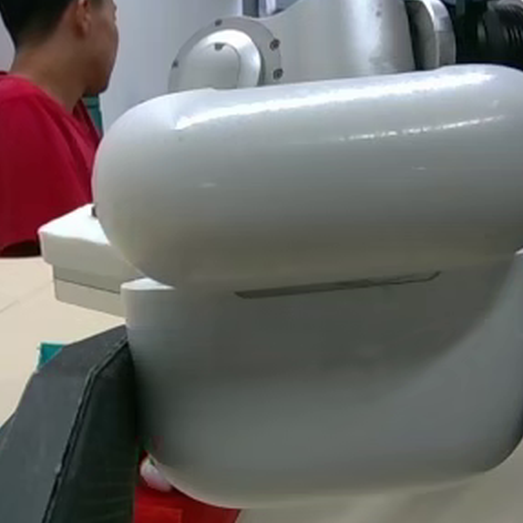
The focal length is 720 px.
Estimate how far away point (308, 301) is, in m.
0.09
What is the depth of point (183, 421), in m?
0.09
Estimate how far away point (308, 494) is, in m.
0.09
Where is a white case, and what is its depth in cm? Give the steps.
Position in the image: (327, 274)
Opposite edges: (324, 80), (363, 492)
Size in pixels = √((363 − 324)² + (492 − 80)²) = 414 px
Actual size ≈ 4.9 cm
Depth = focal length × actual size / size in pixels = 720 × 4.9 / 414 = 8.5 cm
